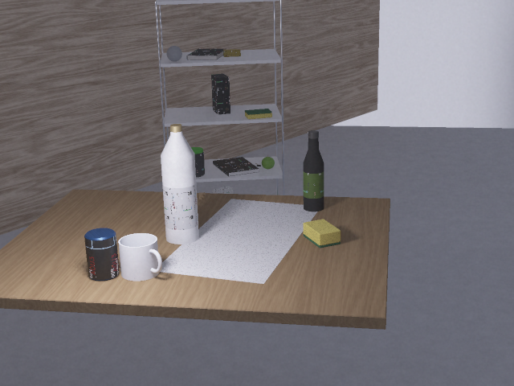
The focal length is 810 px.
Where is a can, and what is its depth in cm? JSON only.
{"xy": [102, 254], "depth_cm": 190.1}
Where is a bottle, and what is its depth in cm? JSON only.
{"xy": [313, 175], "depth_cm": 231.1}
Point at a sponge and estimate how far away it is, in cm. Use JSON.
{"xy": [321, 233], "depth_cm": 207.6}
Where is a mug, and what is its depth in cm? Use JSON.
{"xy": [139, 256], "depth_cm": 190.1}
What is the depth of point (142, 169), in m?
5.209
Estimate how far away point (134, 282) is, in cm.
191.3
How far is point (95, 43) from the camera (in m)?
4.743
